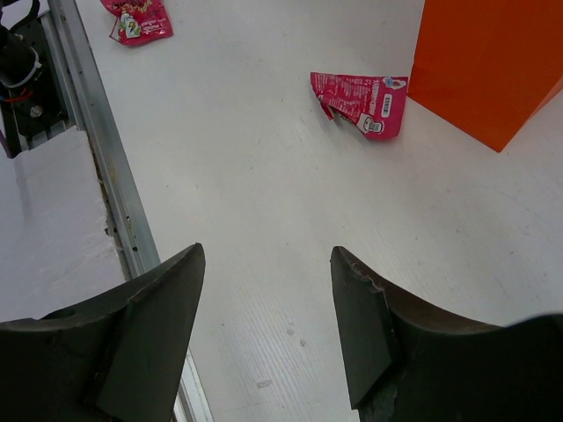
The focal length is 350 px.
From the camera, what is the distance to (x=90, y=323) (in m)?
0.066

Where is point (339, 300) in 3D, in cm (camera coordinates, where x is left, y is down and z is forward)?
(-2.2, 3.2, 13.1)

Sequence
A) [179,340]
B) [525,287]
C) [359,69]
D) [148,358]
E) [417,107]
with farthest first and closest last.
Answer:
[359,69]
[417,107]
[525,287]
[179,340]
[148,358]

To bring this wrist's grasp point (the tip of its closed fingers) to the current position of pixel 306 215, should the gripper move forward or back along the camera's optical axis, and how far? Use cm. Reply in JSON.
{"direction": "forward", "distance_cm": 20.6}

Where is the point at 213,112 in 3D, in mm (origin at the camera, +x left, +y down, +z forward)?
(83, -125, 416)

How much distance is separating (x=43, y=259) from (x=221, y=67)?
0.319 m

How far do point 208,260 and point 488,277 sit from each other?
269mm

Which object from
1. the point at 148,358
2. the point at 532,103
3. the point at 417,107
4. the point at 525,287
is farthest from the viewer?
the point at 417,107

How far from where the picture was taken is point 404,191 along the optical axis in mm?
342

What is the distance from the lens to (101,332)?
0.066 meters

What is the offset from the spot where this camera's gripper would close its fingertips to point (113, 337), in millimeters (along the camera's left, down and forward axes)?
(29, 9, -78)

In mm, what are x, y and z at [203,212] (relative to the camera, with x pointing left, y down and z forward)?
(86, -4, 380)

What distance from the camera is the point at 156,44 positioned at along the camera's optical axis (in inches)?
18.42

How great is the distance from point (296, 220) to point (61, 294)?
27.9 cm

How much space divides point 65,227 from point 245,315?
9.88 inches

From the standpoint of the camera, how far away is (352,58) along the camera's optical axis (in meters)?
0.398

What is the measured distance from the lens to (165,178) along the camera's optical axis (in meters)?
0.404

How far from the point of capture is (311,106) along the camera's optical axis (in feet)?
1.281

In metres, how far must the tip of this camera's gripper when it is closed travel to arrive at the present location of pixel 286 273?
0.197

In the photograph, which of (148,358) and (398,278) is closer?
(148,358)

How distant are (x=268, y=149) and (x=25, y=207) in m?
0.324

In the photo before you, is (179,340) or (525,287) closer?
(179,340)

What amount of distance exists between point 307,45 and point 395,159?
184mm

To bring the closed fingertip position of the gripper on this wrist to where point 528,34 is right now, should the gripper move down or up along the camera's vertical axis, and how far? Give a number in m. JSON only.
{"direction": "up", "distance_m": 0.138}

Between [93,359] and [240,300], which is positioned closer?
[93,359]

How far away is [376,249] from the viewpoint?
1.087ft

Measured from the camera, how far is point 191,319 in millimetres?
130
